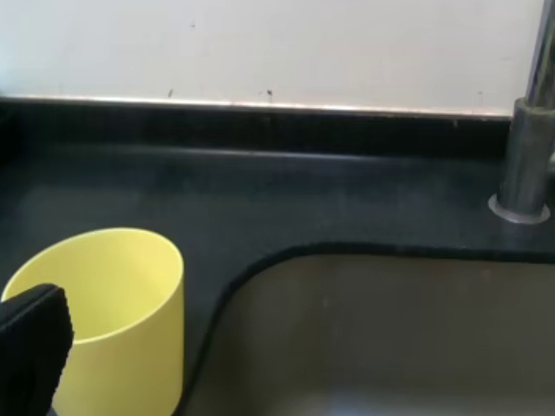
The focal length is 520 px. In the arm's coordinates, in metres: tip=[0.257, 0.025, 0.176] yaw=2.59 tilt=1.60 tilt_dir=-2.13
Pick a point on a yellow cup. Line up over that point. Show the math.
Yellow cup: at (101, 311)
Going straight down, the gripper lands: below the image
Offset right in the image ≈ -0.119 m
Offset up in the image ≈ 0.127 m
Image right, in the arm's axes = (cos(yaw), sin(yaw)) = (cos(2.59), sin(2.59)) = (-0.852, 0.524)
Image up, in the arm's axes = (-sin(yaw), cos(yaw)) = (-0.524, -0.852)
Move = offset right × image right + offset up × image up = -0.119 × (-0.852, 0.524) + 0.127 × (-0.524, -0.852) = (0.035, -0.171) m
Target = tip + move = (0.257, 0.025) + (0.035, -0.171) = (0.292, -0.146) m
Length of the move = √(0.035² + (-0.171)²) = 0.175 m
Already lined up (within 0.02 m)? 0.175 ≥ 0.02, so no
